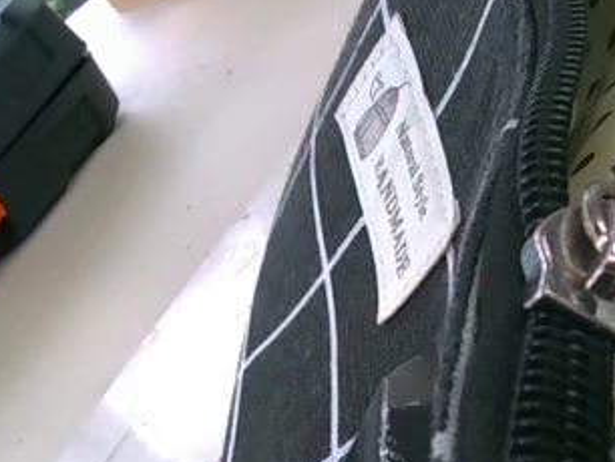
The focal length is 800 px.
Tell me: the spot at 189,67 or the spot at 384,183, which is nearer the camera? It looks like the spot at 384,183 is nearer.
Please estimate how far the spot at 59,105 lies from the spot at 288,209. My estimate is 183 mm.
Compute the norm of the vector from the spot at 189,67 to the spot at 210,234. I'd say 143 mm.
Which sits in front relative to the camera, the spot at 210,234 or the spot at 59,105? The spot at 210,234 is the nearer one.
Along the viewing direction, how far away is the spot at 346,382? Looks like 118 mm.
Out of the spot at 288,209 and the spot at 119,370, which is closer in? It's the spot at 288,209.
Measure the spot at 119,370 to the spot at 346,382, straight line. Somewhere around 110 mm.
